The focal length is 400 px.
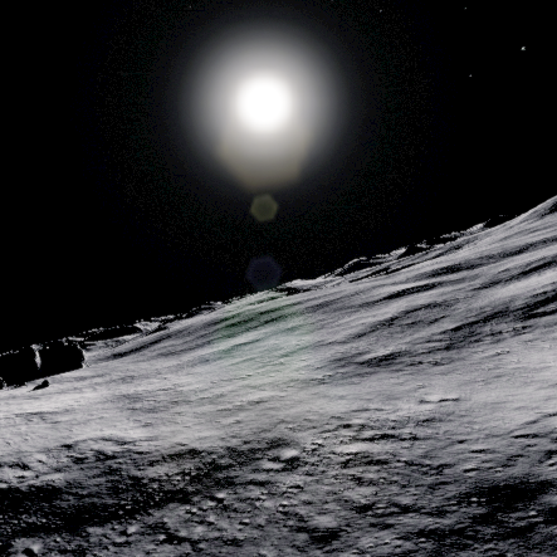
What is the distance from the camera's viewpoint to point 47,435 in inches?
1305

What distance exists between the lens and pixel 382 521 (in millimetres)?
15537

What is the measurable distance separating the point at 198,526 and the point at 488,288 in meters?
49.4

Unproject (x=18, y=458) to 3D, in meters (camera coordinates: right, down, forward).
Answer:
(-18.27, 12.46, 28.97)

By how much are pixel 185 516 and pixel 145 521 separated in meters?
2.01

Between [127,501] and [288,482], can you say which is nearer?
[288,482]

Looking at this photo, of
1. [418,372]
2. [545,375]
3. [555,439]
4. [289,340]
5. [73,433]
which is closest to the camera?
[555,439]

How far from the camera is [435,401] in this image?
24.1 meters

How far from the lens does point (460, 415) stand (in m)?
21.6

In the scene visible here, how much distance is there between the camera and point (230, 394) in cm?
3720

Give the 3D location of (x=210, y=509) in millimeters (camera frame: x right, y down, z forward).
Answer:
(-3137, 10399, 19382)

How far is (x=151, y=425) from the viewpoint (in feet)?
108

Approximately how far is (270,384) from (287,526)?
20.6 m

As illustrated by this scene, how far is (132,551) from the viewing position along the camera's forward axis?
58.2 feet

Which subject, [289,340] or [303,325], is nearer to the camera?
[289,340]

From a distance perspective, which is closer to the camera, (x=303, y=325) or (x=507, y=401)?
(x=507, y=401)

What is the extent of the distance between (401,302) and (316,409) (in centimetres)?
3886

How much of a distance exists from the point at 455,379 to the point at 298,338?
33.7m

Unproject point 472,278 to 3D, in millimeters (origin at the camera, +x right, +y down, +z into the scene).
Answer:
(31522, -243, 67406)

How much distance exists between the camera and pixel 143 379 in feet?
194

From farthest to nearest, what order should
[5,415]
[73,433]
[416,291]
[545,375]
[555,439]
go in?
[416,291] > [5,415] > [73,433] > [545,375] > [555,439]

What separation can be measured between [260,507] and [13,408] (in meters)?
43.8

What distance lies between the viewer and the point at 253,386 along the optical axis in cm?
3817
